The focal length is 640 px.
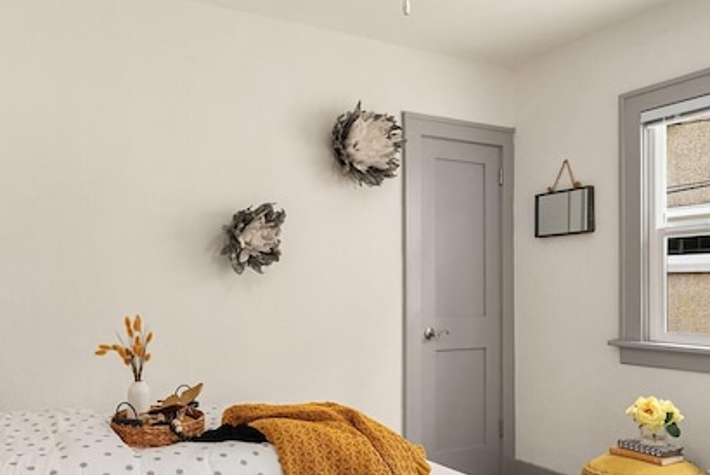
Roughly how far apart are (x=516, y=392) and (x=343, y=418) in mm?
2065

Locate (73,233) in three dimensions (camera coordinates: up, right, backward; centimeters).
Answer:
(2, -125, -270)

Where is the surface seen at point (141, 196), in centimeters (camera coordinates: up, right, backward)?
(19, -100, -289)

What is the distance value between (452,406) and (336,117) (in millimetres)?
1820

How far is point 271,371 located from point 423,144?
1601 millimetres

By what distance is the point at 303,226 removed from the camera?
3387 millimetres

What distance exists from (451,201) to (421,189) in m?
0.23

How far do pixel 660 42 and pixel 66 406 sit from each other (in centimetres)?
334

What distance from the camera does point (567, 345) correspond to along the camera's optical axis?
12.4 ft

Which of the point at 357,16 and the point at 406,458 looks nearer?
the point at 406,458

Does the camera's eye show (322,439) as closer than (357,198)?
Yes

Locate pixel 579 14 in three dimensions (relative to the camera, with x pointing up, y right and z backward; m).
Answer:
(1.11, 1.12, -3.48)

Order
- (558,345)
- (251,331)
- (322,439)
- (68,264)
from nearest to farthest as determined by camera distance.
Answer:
(322,439) < (68,264) < (251,331) < (558,345)

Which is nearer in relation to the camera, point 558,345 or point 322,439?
point 322,439

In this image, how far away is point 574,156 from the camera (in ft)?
12.5

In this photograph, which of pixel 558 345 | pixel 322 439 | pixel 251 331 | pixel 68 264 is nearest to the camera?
pixel 322 439

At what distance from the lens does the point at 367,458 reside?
6.64 feet

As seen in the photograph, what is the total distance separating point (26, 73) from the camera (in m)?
2.65

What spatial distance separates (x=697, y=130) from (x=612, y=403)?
1.43 m

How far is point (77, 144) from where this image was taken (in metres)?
2.74

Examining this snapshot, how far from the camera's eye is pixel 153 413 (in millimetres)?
2187

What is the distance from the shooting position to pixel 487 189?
13.3ft

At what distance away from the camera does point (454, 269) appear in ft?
12.8
